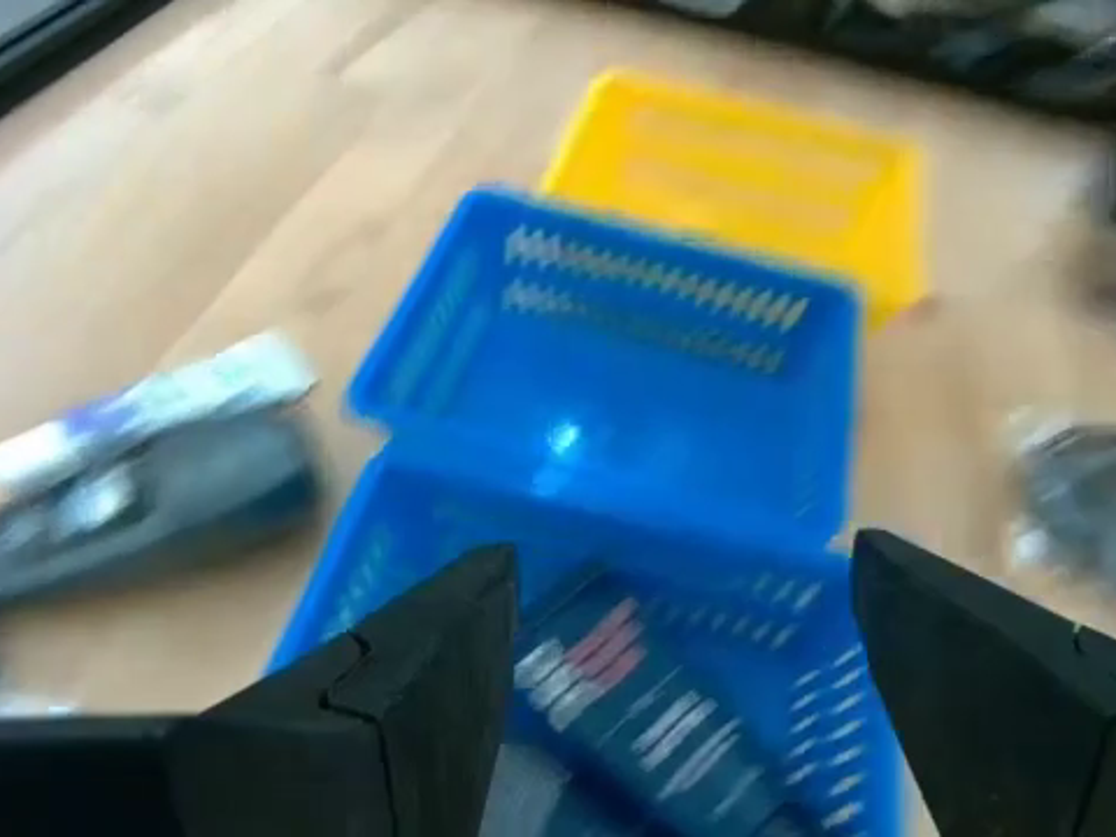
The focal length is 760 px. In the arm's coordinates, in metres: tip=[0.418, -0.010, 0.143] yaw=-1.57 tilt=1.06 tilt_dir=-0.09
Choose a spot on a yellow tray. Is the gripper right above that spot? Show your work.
Yellow tray: pixel (759, 175)
Going straight down, the gripper lands at: (591, 765)
Offset right in the image ~ 0.078 m
Offset up in the image ~ 0.277 m
Image right, in the arm's axes = (cos(yaw), sin(yaw)) = (cos(-1.57), sin(-1.57)) = (0.001, -1.000)
Image up, in the arm's axes = (-sin(yaw), cos(yaw)) = (1.000, 0.001)
Move = offset right * image right + offset up * image up = 0.078 * (0.001, -1.000) + 0.277 * (1.000, 0.001) = (0.277, -0.078) m
Goal = tip + move = (0.418, -0.010) + (0.277, -0.078) = (0.695, -0.088) m
Distance to move = sqrt(0.277**2 + (-0.078)**2) = 0.288 m
Lined up (within 0.02 m)? 0.288 >= 0.02, so no
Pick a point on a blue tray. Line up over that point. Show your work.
Blue tray: pixel (598, 347)
Going straight down, the gripper lands at: (591, 765)
Offset right in the image ~ 0.004 m
Offset up in the image ~ 0.177 m
Image right, in the arm's axes = (cos(yaw), sin(yaw)) = (cos(-1.57), sin(-1.57)) = (0.001, -1.000)
Image up, in the arm's axes = (-sin(yaw), cos(yaw)) = (1.000, 0.001)
Move = offset right * image right + offset up * image up = 0.004 * (0.001, -1.000) + 0.177 * (1.000, 0.001) = (0.177, -0.004) m
Goal = tip + move = (0.418, -0.010) + (0.177, -0.004) = (0.595, -0.014) m
Distance to move = sqrt(0.177**2 + (-0.004)**2) = 0.177 m
Lined up already (within 0.02 m)? 0.177 >= 0.02, so no
